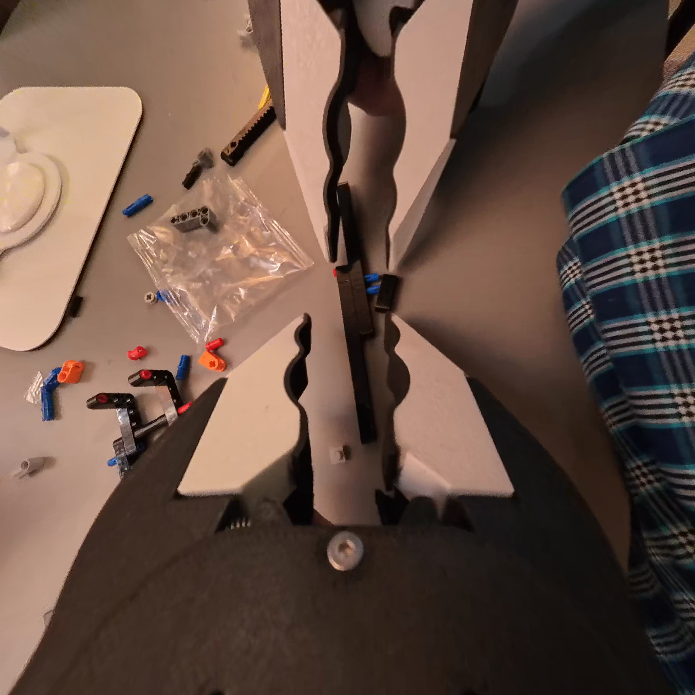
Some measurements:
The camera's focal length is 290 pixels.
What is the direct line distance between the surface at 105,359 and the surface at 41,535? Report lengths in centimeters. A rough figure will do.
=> Approx. 11 cm.
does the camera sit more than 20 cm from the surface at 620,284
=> No.
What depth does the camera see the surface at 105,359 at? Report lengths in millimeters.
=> Approx. 200 mm.
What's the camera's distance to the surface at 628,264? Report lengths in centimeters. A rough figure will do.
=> Approx. 9 cm.
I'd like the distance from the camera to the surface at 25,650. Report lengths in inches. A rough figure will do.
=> Approx. 7 in.
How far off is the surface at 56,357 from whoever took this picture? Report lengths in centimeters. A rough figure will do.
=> Approx. 21 cm.
